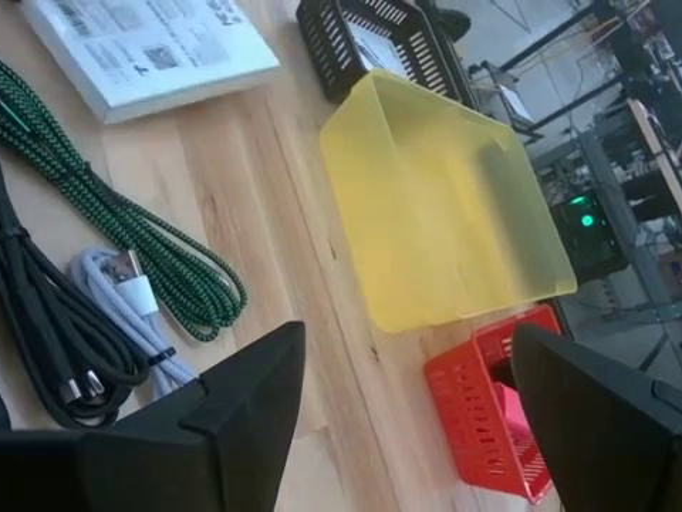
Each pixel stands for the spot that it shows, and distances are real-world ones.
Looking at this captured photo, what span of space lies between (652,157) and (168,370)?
289.9cm

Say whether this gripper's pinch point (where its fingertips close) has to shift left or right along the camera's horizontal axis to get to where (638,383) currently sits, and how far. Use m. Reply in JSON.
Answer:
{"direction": "right", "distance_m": 0.031}

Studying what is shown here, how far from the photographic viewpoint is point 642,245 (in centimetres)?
251.4

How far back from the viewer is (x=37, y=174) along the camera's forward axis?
0.693ft

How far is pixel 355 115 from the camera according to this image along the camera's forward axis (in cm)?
32.2

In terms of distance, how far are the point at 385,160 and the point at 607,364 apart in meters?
0.242

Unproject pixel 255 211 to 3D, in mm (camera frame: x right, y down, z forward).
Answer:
(-53, -28, 290)

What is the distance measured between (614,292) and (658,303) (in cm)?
28.5

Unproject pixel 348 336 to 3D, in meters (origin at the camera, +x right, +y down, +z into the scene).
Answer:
(0.005, 0.053, 0.304)

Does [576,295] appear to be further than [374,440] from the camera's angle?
Yes

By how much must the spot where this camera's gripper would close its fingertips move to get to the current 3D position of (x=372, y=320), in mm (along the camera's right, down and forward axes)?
(6, 27, 218)

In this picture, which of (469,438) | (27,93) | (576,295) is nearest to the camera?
(27,93)

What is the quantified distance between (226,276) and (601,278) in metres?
3.051

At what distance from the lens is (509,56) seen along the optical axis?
314.1cm

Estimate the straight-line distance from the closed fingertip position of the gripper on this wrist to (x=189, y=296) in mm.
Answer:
150

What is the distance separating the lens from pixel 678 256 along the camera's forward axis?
8.131 ft

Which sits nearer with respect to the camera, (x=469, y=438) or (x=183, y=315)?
(x=183, y=315)

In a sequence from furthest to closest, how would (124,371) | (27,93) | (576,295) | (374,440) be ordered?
1. (576,295)
2. (374,440)
3. (27,93)
4. (124,371)

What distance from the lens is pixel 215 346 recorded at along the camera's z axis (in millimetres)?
239

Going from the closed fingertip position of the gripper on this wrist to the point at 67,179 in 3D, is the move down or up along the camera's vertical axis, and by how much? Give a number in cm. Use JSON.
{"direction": "up", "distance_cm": 5.3}

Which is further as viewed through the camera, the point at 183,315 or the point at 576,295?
the point at 576,295

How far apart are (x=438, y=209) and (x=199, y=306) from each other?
0.286 meters

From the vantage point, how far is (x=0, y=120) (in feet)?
0.656

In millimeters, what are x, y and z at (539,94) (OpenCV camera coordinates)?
(1360, -1106, 3085)

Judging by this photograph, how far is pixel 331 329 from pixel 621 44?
9.548 ft

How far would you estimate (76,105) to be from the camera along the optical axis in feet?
0.774

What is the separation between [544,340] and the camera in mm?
90
